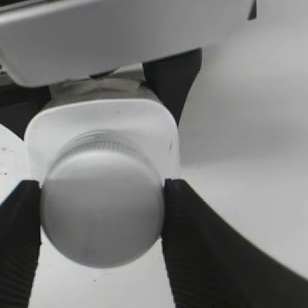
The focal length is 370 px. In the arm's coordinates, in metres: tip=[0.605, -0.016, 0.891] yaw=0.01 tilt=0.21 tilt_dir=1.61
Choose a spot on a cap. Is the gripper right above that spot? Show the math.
Cap: pixel (101, 217)
Where the gripper would land: (103, 208)
Offset right in the image ≈ 0.000 m
Offset up in the image ≈ 0.003 m
Image right, in the arm's axes = (cos(yaw), sin(yaw)) = (cos(0.01), sin(0.01)) = (1.000, 0.010)
Image up, in the arm's axes = (-sin(yaw), cos(yaw)) = (-0.010, 1.000)
Move = offset right × image right + offset up × image up = 0.000 × (1.000, 0.010) + 0.003 × (-0.010, 1.000) = (0.000, 0.003) m
New position = tip + move = (0.605, -0.016) + (0.000, 0.003) = (0.605, -0.013) m
Length of the move = √(0.000² + 0.003²) = 0.003 m
Lined up (within 0.02 m)? 0.003 < 0.02, so yes
